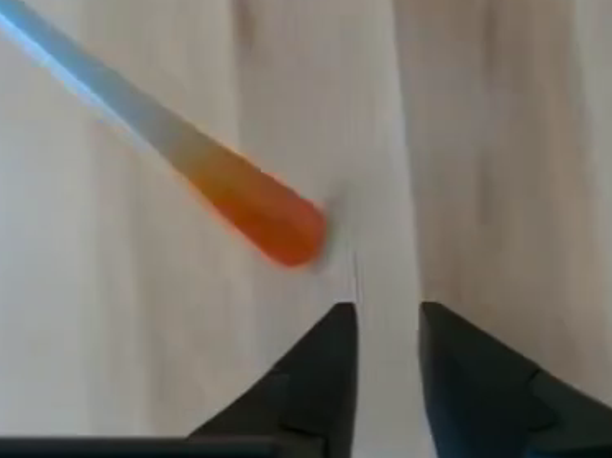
In this picture, how far from the camera is the orange-handled spoon? Roughly is fine. Tell me briefly. I'd estimate 12 centimeters.
left or right of the gripper, the orange-handled spoon? Tell me briefly. Going by the photo, left.
